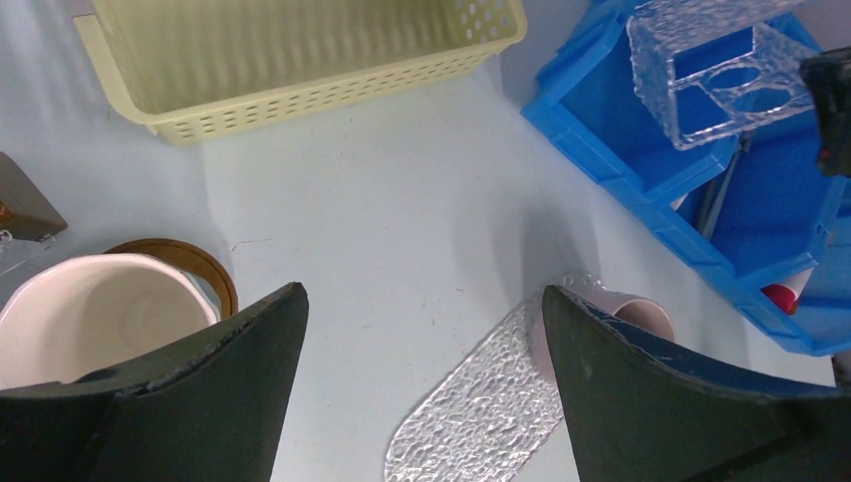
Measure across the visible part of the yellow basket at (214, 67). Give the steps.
Physical size ~ 27.3 cm
Edges: (96, 72), (465, 72)
Apparent size = 465 - 96 = 369 px
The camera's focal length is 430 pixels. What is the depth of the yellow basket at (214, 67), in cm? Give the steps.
Depth = focal length * physical size / apparent size = 430 * 27.3 / 369 = 31.8 cm
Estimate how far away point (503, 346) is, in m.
0.409
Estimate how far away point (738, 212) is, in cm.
50.6
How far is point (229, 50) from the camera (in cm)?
33.6
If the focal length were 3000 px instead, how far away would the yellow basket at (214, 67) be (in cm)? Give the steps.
Depth = focal length * physical size / apparent size = 3000 * 27.3 / 369 = 222.0 cm
